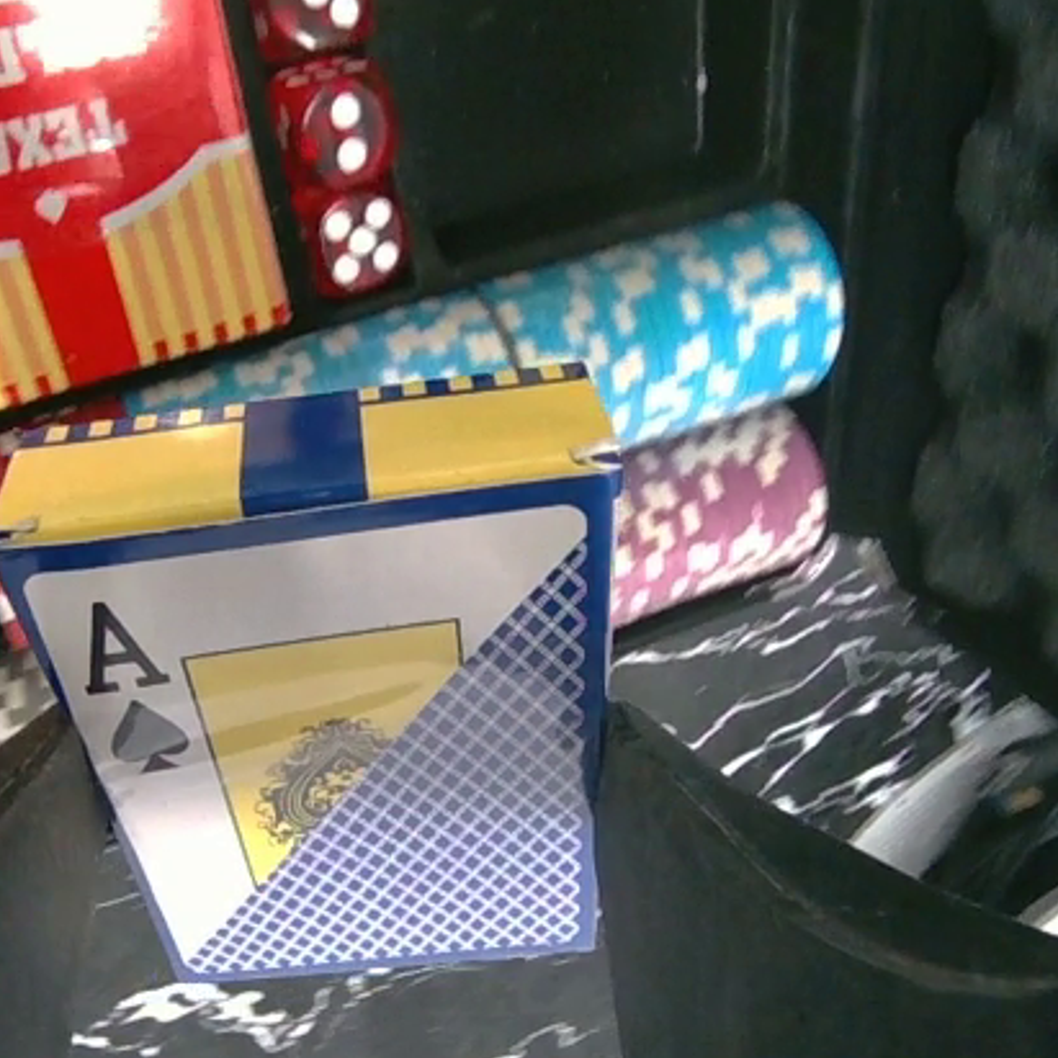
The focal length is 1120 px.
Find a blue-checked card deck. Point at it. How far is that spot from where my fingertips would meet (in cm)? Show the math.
Where the fingertips would meet: pixel (305, 705), depth: about 14.9 cm
Blue-checked card deck: pixel (305, 572), depth: about 11.4 cm
Forward = object depth - fingertip depth = 11.4 - 14.9 = -3.5 cm
Right of the fingertips: about 0.2 cm
Down from the fingertips: about -1.8 cm
Distance = sqrt(forward^2 + right^2 + down^2) = sqrt((-3.5)^2 + 0.2^2 + (-1.8)^2) = 3.9 cm
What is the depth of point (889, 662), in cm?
35.7
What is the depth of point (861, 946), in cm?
6.7
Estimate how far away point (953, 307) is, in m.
0.22
